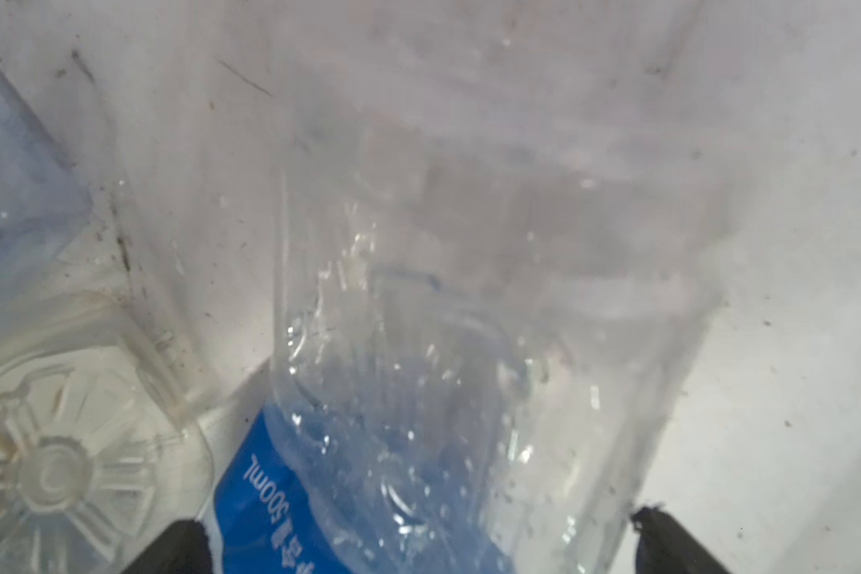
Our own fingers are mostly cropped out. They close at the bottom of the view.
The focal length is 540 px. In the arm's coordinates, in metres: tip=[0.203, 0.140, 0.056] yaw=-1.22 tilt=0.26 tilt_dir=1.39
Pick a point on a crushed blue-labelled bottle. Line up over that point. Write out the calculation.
Crushed blue-labelled bottle: pixel (321, 559)
Going straight down, the gripper lands at: (447, 392)
Offset right in the picture ≈ -0.020 m
Offset up in the picture ≈ -0.016 m
Picture right, in the arm's axes = (cos(yaw), sin(yaw)) = (cos(-1.22), sin(-1.22)) = (0.344, -0.939)
Picture up, in the arm's axes = (-sin(yaw), cos(yaw)) = (0.939, 0.344)
Move = offset right * picture right + offset up * picture up = -0.020 * (0.344, -0.939) + (-0.016) * (0.939, 0.344) = (-0.022, 0.013) m
New position = tip + move = (0.203, 0.140) + (-0.022, 0.013) = (0.181, 0.153) m
Distance to move = sqrt((-0.022)^2 + 0.013^2) = 0.026 m
Lined up to begin with (within 0.02 m)? 0.026 >= 0.02, so no
